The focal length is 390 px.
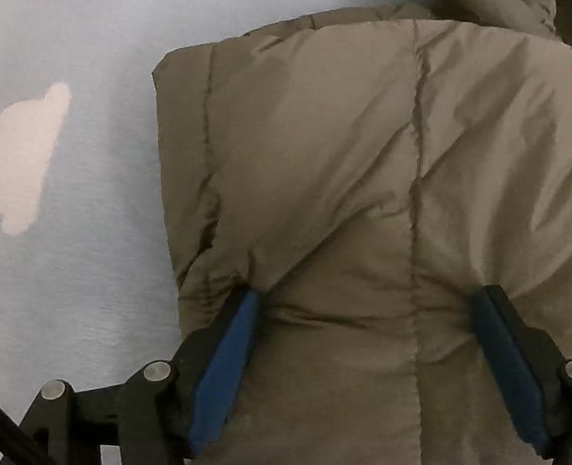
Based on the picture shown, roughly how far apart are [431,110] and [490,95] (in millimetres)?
22

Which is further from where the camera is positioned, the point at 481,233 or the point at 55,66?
the point at 55,66

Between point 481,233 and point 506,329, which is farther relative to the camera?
point 481,233

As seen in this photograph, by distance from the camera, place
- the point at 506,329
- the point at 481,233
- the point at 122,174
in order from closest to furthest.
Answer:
the point at 506,329 → the point at 481,233 → the point at 122,174

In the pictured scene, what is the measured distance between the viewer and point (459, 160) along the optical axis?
0.11 meters

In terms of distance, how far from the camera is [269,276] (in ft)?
0.38

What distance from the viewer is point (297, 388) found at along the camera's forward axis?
0.354 feet

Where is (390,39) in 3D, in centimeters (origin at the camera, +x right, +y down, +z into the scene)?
(3.3, -6.4, 11.4)

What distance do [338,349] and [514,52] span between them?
0.393 ft

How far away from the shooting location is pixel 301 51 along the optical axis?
113 mm

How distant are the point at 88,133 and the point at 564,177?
0.20m

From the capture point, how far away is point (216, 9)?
210 millimetres

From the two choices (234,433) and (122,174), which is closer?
(234,433)

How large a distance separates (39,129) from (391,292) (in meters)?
0.19

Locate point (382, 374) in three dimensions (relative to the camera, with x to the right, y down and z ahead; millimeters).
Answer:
(26, 42, 106)

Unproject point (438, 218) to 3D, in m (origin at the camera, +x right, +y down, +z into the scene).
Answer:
(0.043, -0.003, 0.105)

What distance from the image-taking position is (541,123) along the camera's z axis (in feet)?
0.34

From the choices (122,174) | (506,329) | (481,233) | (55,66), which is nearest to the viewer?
(506,329)

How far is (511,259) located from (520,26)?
6.09 inches

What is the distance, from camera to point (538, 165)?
100 mm

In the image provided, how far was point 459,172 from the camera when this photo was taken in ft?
0.35

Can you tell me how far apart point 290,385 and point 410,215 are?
61mm

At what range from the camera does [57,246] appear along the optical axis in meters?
0.15
